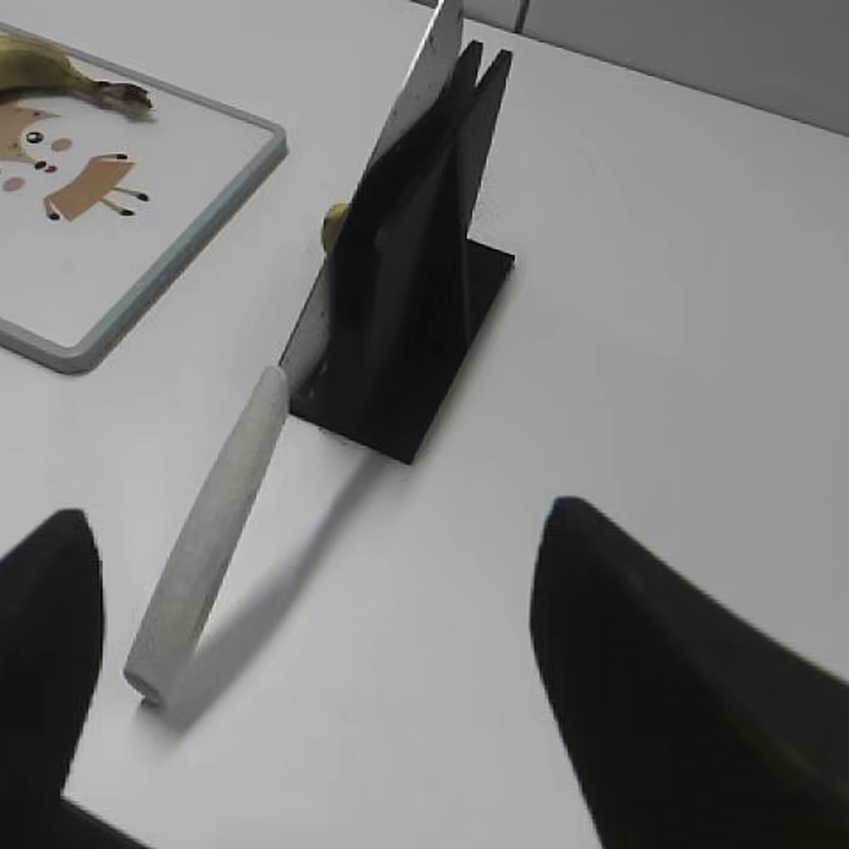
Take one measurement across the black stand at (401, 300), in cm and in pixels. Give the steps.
Real size ≈ 18.8 cm
Edge pixels: (343, 434), (510, 55)
Apparent size = √((510 - 343)² + (434 - 55)²) = 414 px
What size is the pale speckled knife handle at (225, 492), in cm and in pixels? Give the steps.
Real size ≈ 12.1 cm
Edge pixels: (143, 695), (277, 367)
Apparent size = √((277 - 143)² + (695 - 367)²) = 354 px
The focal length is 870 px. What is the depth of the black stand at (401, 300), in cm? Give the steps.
Distance from the camera = focal length · real size / apparent size = 870 · 18.8 / 414 = 39.5 cm
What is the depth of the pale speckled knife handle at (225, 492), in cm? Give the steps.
Distance from the camera = focal length · real size / apparent size = 870 · 12.1 / 354 = 29.7 cm
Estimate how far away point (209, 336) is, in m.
0.435
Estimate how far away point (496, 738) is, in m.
0.322
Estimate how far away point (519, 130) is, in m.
0.570
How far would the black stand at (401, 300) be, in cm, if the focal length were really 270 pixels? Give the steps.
Distance from the camera = focal length · real size / apparent size = 270 · 18.8 / 414 = 12.3 cm
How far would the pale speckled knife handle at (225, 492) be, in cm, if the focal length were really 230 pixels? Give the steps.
Distance from the camera = focal length · real size / apparent size = 230 · 12.1 / 354 = 7.9 cm
